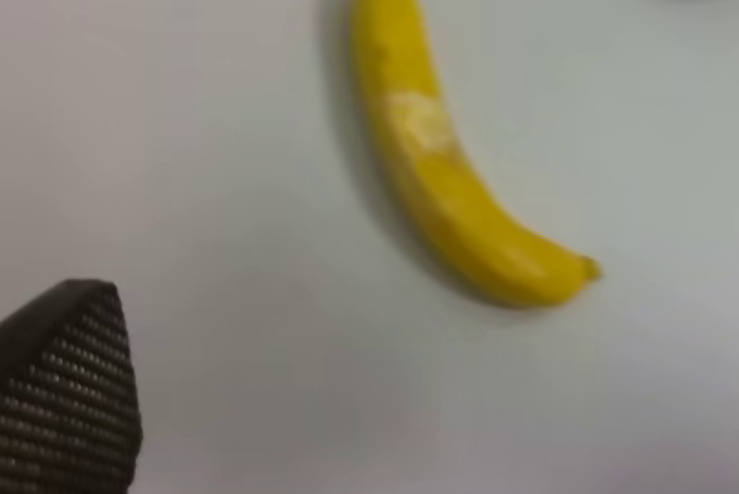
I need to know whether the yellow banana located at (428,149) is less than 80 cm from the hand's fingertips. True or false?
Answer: true
